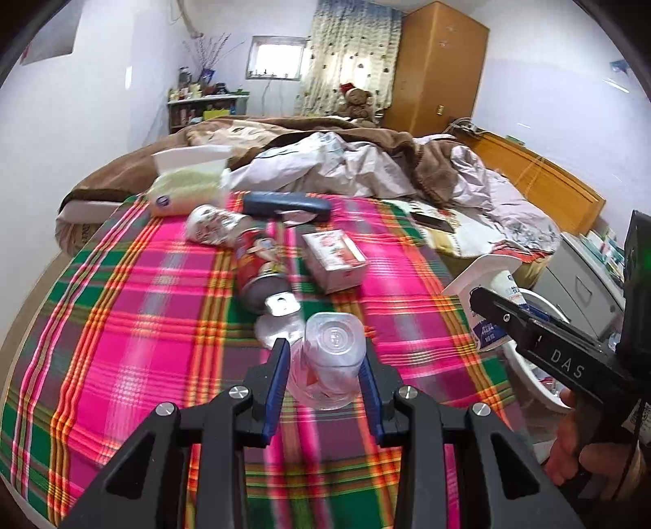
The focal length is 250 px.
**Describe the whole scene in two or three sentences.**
A black gripper reaches over a surface covered with a bright plaid cloth, where a can, a clear plastic container, a small box and other items are gathered. Behind it is an unmade bed with rumpled blankets and a wooden headboard. A teddy bear, a curtained window and a tall wooden cabinet are at the back of the room.

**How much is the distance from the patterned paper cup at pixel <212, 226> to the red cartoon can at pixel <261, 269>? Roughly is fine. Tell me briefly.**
Close to 14 cm.

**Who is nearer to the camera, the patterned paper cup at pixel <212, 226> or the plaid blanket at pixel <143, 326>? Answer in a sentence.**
The plaid blanket sits closer.

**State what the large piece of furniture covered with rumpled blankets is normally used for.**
Sleeping or resting

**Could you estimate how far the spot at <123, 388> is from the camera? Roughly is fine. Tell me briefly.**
About 15 cm.

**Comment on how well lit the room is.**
The room is brightly lit, with glare on some of the shiny surfaces.

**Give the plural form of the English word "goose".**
Geese

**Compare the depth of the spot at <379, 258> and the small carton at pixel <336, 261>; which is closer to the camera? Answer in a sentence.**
The small carton at pixel <336, 261> is the nearer one.

